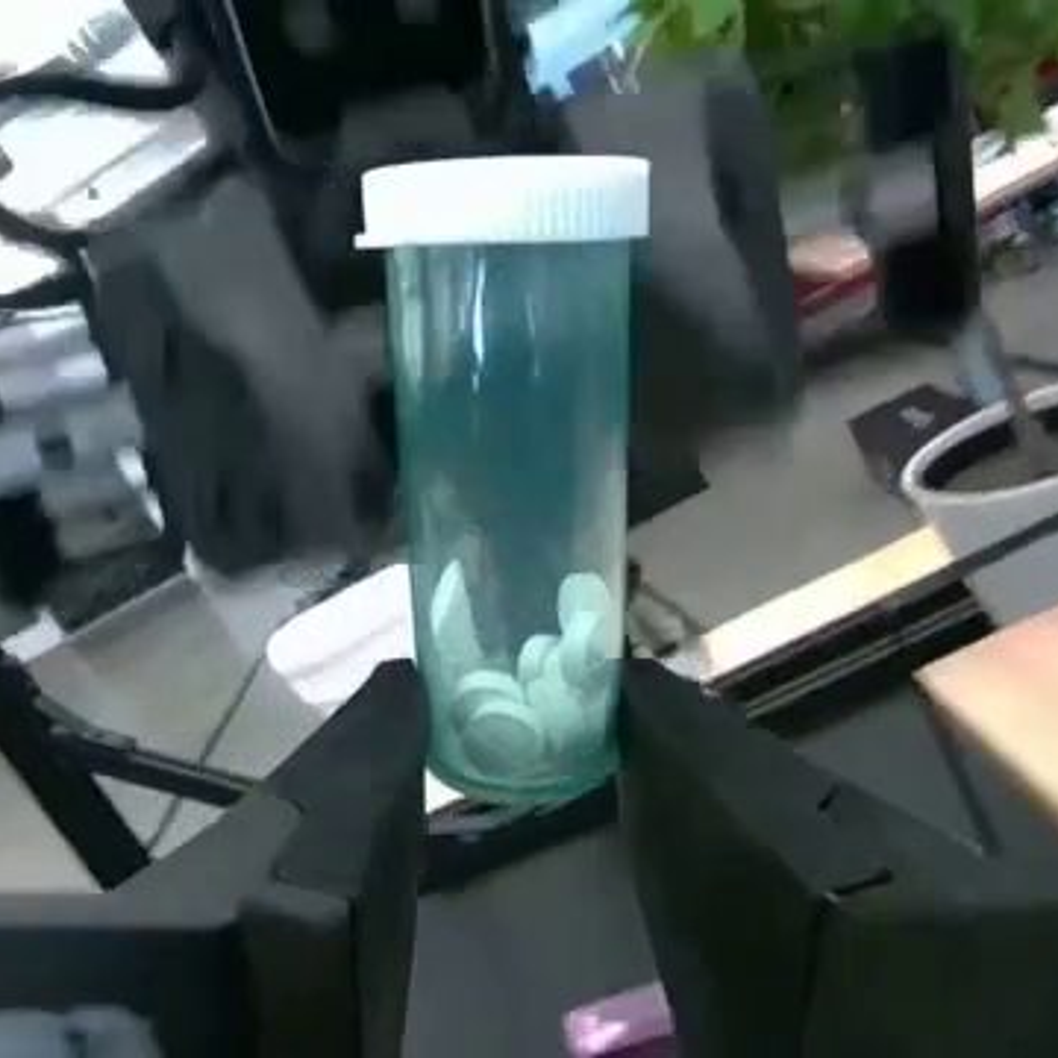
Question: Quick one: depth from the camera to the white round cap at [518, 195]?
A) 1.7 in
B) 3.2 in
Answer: B) 3.2 in

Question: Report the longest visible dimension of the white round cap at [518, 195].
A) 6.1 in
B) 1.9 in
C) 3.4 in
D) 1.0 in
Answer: D) 1.0 in

